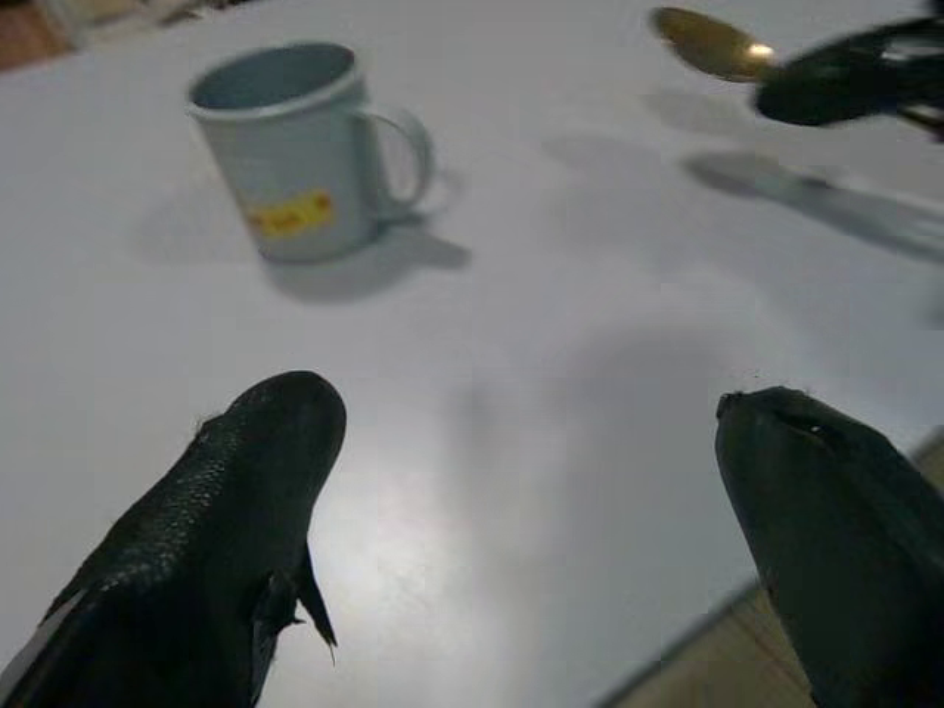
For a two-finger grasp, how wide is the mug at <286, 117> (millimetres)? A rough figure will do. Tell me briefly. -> Around 78 mm across.
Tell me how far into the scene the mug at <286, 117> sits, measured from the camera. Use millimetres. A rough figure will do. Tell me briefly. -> Somewhere near 237 mm.
